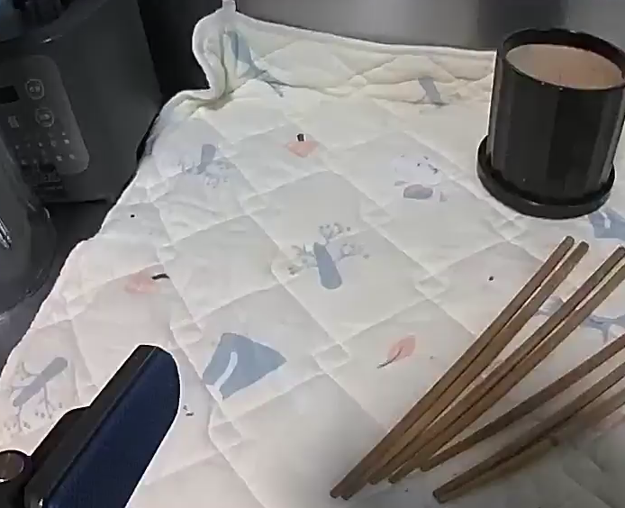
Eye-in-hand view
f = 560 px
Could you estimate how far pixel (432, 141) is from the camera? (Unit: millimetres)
461 millimetres

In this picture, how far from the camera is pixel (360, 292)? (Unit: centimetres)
36 centimetres

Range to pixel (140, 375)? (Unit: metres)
0.10 metres

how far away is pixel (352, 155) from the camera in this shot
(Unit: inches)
18 inches

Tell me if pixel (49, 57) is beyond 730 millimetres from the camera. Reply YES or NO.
NO

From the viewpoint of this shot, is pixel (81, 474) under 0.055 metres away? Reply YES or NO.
NO

